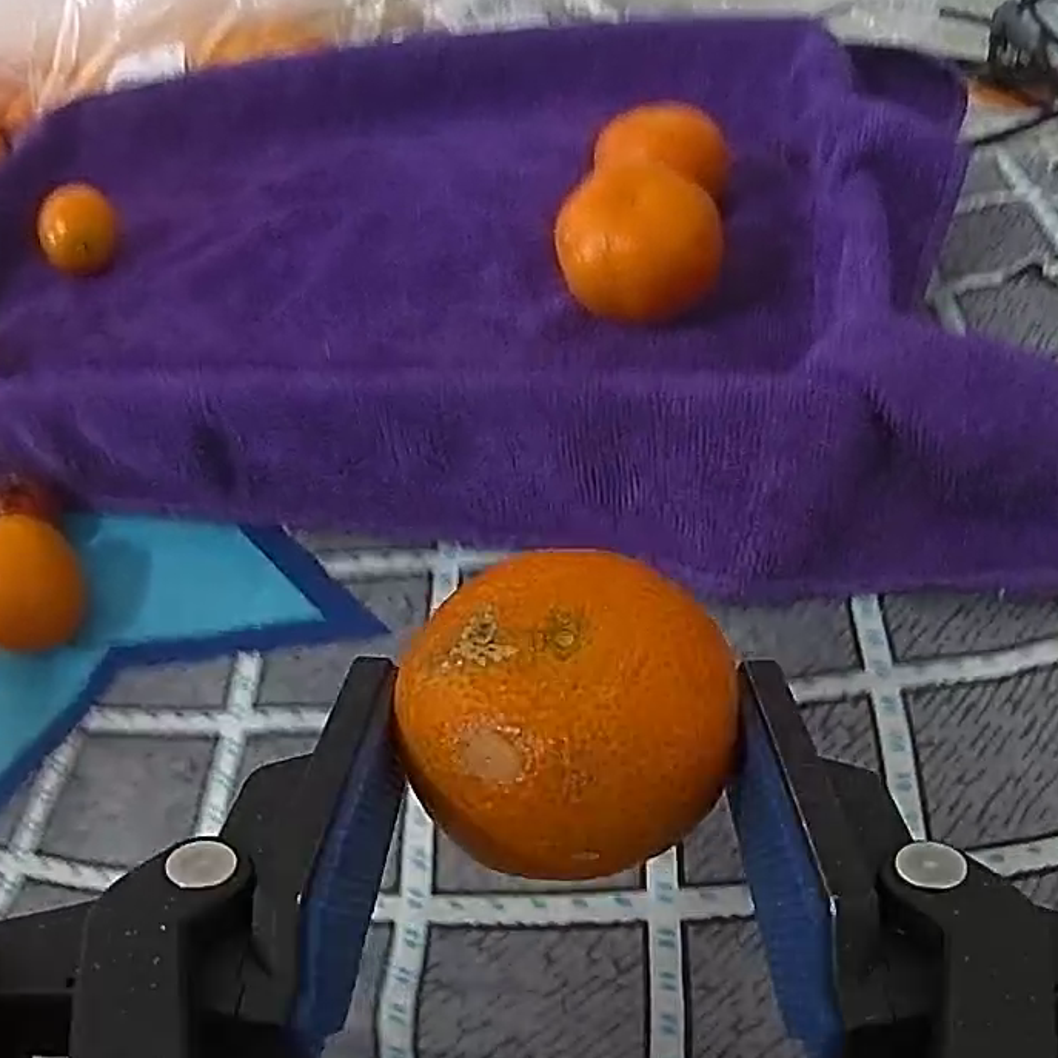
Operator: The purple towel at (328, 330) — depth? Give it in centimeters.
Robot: It's roughly 26.4 centimeters from the lens.
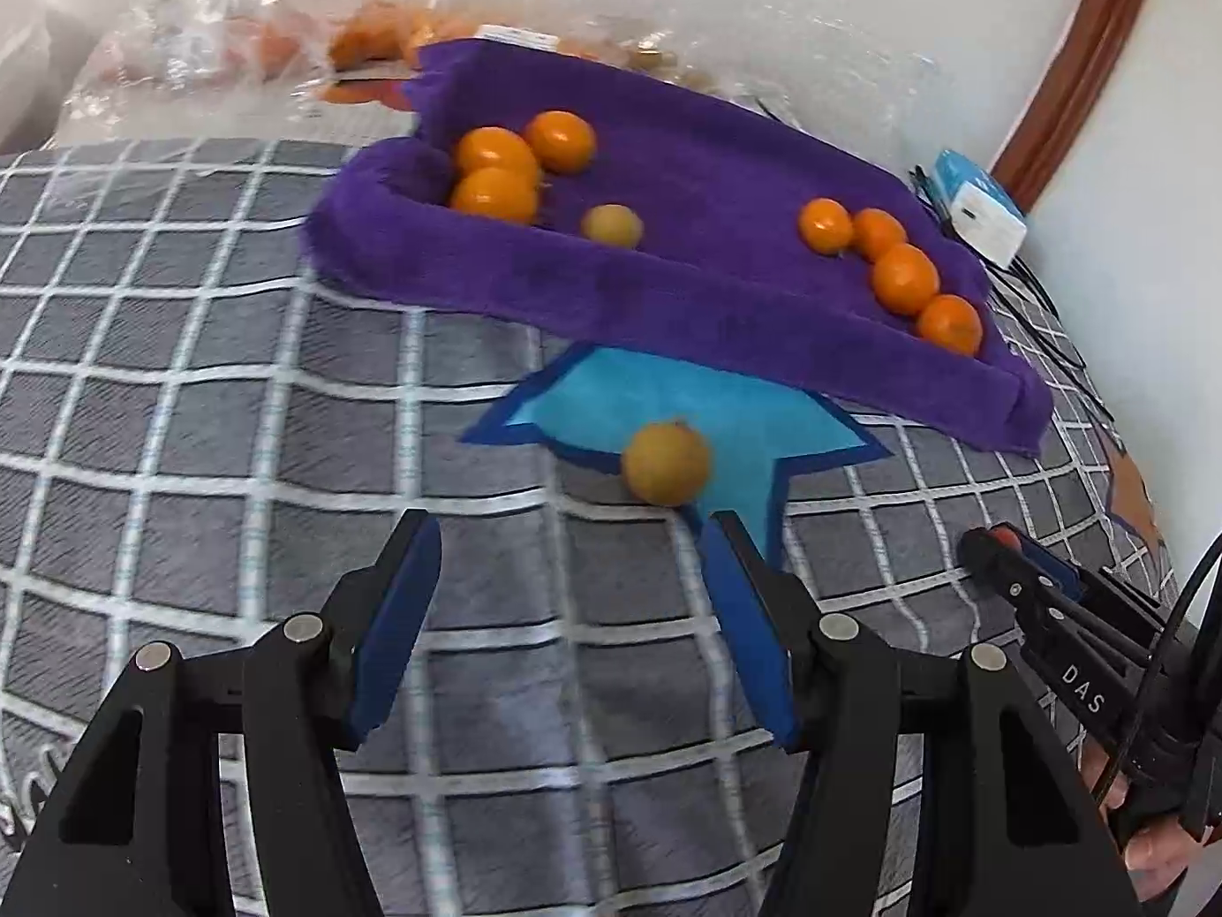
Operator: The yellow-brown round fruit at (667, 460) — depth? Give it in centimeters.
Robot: It's roughly 15.4 centimeters from the lens.
